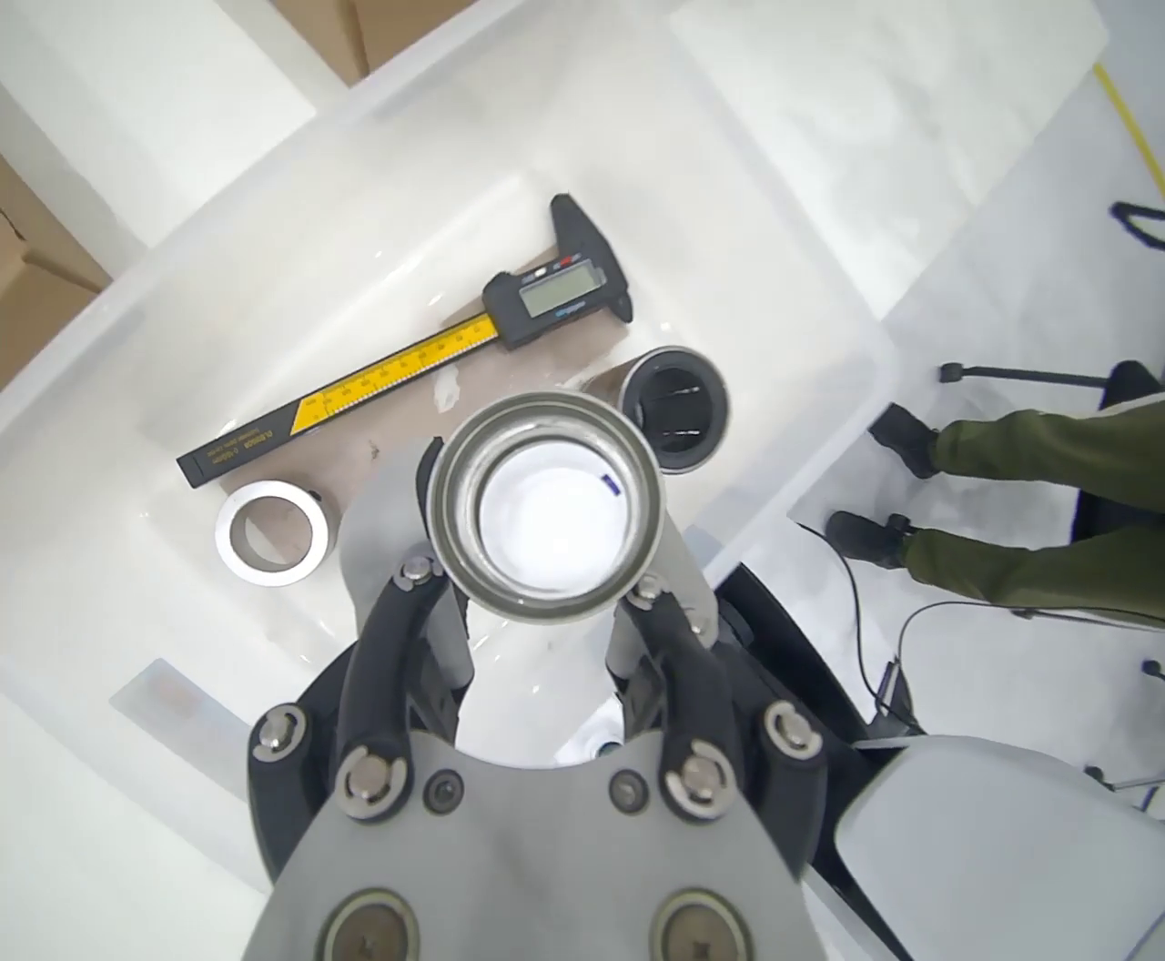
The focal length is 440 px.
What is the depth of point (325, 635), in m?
0.220
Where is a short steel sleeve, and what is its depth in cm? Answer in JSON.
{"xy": [445, 519], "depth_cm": 9.3}
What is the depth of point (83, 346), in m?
0.111
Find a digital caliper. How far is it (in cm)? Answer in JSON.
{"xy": [412, 354], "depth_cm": 21.1}
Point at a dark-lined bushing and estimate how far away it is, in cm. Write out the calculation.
Pixel: (673, 421)
Opposite edges: (631, 361), (718, 447)
Span in pixels = sqrt((718 - 631)^2 + (447 - 361)^2) = 122 px
Actual span: about 5.1 cm
Depth = focal length * actual span / span in pixels = 440 * 5.1 / 122 = 18.4 cm
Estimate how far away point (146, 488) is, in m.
0.200
